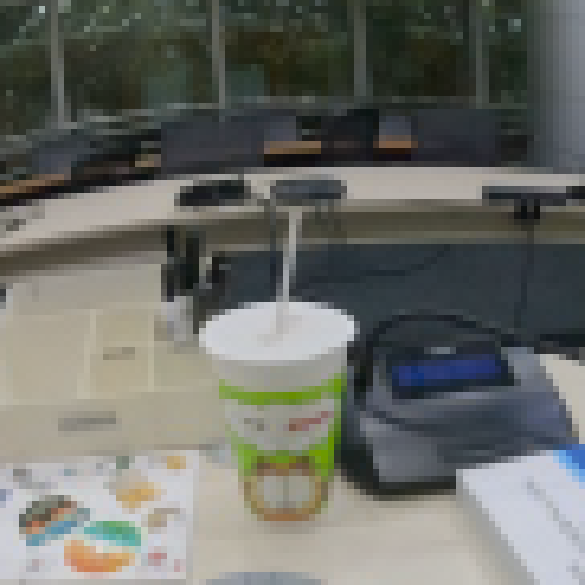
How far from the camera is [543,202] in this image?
156.4 centimetres

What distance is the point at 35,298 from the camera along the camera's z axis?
20.46 inches

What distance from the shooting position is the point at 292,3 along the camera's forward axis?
4753 mm

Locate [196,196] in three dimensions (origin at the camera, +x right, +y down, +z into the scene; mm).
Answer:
(-262, -275, 1538)

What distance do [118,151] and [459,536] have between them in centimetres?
259.1

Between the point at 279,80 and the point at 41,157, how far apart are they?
2.23 metres

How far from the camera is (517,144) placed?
5245mm

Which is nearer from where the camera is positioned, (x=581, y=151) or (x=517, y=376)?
(x=517, y=376)

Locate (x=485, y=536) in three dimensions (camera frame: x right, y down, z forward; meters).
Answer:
(0.129, 0.154, 0.329)

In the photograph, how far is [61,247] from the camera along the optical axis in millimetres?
1444

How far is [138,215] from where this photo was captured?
61.27 inches

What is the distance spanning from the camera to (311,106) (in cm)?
509.0

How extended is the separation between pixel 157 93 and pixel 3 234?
11.631 feet

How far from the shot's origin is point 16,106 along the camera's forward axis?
4450 mm

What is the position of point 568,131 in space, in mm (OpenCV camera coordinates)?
(1931, -1235, 3543)

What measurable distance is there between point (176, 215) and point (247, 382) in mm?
1238

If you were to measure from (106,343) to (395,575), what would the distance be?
31.9 centimetres

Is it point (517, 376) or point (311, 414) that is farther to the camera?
point (517, 376)

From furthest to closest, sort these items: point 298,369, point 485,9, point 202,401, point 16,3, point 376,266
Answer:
point 485,9
point 16,3
point 376,266
point 202,401
point 298,369

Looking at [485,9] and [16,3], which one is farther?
[485,9]

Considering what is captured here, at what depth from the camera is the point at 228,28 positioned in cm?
472.3

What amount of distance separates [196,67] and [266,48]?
0.66 meters

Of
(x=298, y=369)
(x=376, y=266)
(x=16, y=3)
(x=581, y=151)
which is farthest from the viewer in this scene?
(x=16, y=3)
